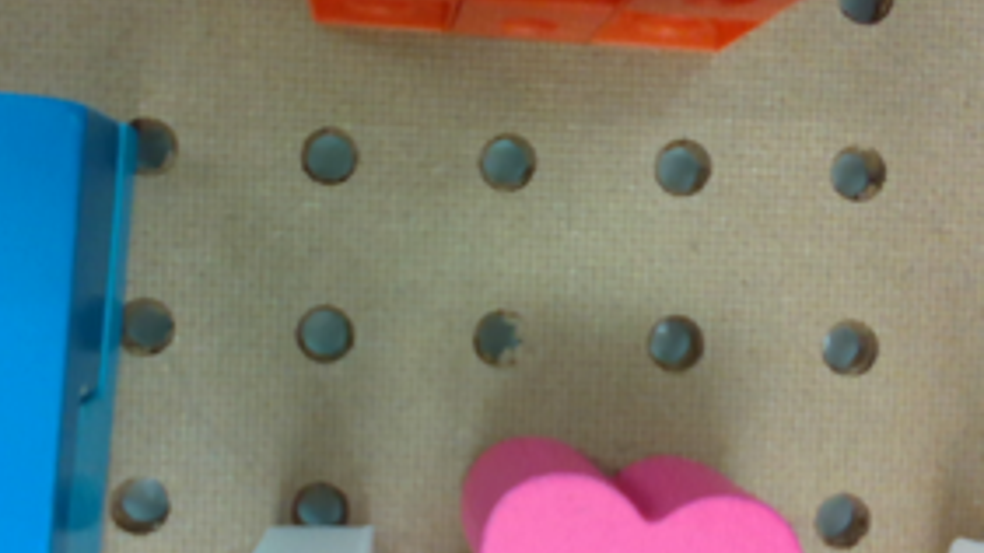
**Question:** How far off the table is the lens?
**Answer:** 14.9 centimeters.

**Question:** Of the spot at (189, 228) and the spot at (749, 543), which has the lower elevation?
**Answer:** The spot at (189, 228).

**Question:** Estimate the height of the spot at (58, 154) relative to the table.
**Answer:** 3.0 centimeters.

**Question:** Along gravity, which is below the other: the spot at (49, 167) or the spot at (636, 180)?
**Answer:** The spot at (636, 180).

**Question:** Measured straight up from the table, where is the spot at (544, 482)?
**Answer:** 2.5 centimeters.

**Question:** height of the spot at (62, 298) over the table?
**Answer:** 2.9 centimeters.

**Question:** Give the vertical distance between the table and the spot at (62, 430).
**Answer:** 2.7 centimeters.

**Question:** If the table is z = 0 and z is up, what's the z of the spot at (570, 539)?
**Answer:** 2.6 centimeters.

